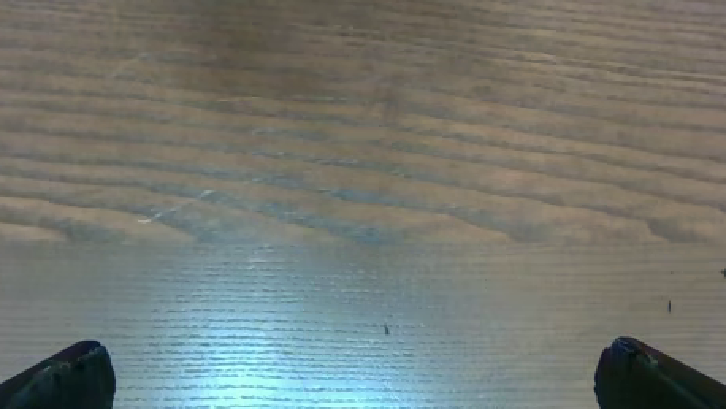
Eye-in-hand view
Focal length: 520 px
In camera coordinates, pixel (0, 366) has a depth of 244 mm.
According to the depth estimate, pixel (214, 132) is 248 mm from the camera.
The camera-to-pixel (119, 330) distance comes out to 250 mm.
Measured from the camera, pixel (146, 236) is 248 mm away.
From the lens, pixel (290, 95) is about 252 mm away.
